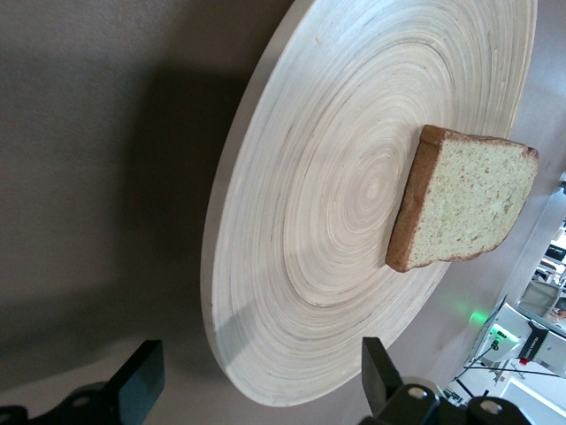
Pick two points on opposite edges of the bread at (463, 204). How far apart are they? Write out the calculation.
Real size ≈ 10.8 cm
Endpoints: (447, 261), (483, 136)
Size in the image = √((483 − 447)² + (261 − 136)²) = 130 px
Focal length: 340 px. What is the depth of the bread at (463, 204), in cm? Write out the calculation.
Depth = focal length × real size / size in the image = 340 × 10.8 / 130 = 28.2 cm
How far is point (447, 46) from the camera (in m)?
0.213
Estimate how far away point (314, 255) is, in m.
0.217
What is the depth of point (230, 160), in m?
0.110
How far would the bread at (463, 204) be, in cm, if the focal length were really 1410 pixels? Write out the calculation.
Depth = focal length × real size / size in the image = 1410 × 10.8 / 130 = 117.1 cm
